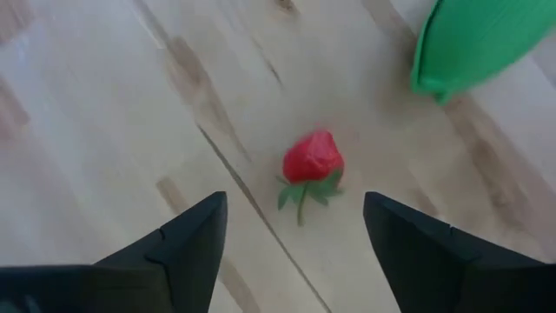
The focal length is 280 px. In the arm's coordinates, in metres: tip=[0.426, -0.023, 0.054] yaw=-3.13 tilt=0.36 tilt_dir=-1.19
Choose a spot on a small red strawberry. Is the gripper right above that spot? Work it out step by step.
Small red strawberry: pixel (314, 163)
Spot straight below the gripper: (306, 190)
Error right in the picture ≈ 0.004 m
Error up in the picture ≈ 0.014 m
Picture right, in the arm's axes = (cos(yaw), sin(yaw)) = (cos(-3.13), sin(-3.13)) = (-1.000, -0.012)
Picture up, in the arm's axes = (-sin(yaw), cos(yaw)) = (0.012, -1.000)
Move = error right × picture right + error up × picture up = 0.004 × (-1.000, -0.012) + 0.014 × (0.012, -1.000) = (-0.004, -0.014) m
Target = tip + move = (0.426, -0.023) + (-0.004, -0.014) = (0.422, -0.037) m
Length of the move = √((-0.004)² + (-0.014)²) = 0.015 m
Lined up (within 0.02 m)? 0.015 < 0.02, so yes
